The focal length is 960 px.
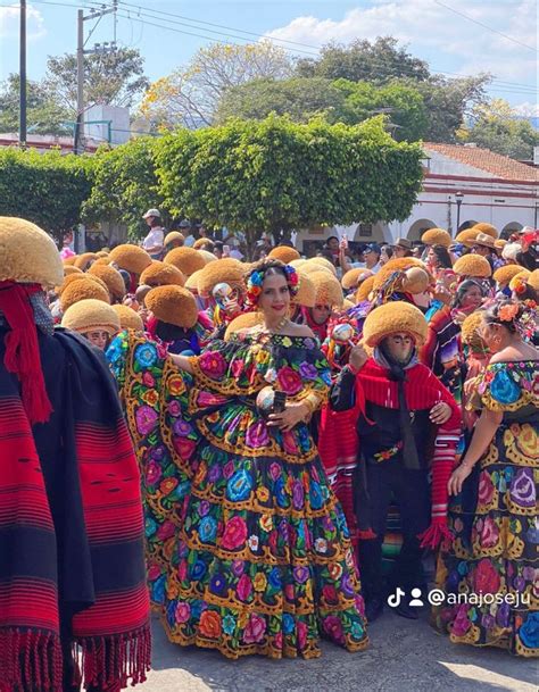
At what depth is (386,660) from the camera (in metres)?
4.62

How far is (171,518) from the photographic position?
4.98m

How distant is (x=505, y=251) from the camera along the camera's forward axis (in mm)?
9484

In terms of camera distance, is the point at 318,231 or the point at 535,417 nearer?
the point at 535,417

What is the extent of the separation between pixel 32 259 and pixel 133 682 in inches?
51.4

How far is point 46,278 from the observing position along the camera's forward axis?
109 inches

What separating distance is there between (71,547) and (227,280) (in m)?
3.99

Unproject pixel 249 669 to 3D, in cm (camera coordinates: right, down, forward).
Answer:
(-9, 151, 446)

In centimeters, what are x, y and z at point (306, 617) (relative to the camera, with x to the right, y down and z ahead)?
(18, 131, 462)

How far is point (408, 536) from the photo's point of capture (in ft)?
16.9

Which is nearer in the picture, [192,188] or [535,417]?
[535,417]

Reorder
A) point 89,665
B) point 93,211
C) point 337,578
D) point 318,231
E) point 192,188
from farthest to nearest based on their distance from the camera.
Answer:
point 318,231, point 93,211, point 192,188, point 337,578, point 89,665

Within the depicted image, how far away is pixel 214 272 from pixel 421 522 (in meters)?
2.42

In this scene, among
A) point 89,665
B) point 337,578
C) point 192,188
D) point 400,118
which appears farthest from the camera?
point 400,118

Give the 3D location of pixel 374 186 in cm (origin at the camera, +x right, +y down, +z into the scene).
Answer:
(237, -359, 2161)

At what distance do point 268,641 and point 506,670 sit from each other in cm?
114

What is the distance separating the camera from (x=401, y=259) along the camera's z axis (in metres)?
6.27

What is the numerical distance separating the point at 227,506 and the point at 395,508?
1095 mm

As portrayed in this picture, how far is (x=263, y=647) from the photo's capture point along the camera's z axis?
4.58 metres

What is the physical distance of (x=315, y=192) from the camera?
67.1 ft

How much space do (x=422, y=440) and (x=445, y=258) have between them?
165 inches

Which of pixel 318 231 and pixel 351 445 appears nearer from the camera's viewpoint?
pixel 351 445

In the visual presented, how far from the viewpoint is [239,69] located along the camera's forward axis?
187ft
